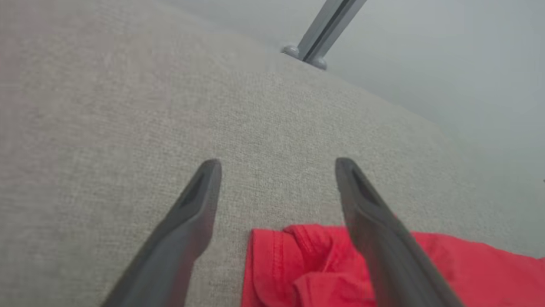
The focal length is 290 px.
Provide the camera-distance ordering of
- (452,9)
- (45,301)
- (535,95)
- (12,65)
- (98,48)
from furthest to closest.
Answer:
(535,95), (452,9), (98,48), (12,65), (45,301)

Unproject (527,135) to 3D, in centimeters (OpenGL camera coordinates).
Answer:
(77.9, 5.5, -82.1)

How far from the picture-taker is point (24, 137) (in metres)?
0.148

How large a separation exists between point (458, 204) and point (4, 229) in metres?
0.368

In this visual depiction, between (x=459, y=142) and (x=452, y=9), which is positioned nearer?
(x=459, y=142)

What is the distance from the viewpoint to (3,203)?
12.8 cm

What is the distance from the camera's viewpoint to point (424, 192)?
28.7 centimetres

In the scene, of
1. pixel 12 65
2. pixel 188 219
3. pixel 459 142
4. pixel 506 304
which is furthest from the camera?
pixel 459 142

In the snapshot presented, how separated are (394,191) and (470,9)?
1.735 ft

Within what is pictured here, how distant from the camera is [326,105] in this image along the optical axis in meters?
0.305

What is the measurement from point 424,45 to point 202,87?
58.7cm

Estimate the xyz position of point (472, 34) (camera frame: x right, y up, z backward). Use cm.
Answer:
(43.8, 26.1, -59.2)

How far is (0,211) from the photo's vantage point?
126mm

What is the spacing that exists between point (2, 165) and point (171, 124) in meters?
0.088

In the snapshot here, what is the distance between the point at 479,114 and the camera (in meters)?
0.767

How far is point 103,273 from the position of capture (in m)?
0.131

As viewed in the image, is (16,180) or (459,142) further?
(459,142)

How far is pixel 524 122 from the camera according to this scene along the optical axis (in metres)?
0.781

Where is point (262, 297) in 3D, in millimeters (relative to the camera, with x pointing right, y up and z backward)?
(-5, -74, -147)

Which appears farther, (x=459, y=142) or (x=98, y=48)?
(x=459, y=142)

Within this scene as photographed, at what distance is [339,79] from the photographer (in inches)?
15.10

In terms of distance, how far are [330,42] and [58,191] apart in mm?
601
